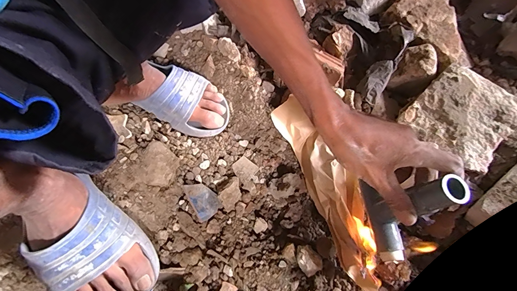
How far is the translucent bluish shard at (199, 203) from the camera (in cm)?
45.3
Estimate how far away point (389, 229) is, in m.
0.315
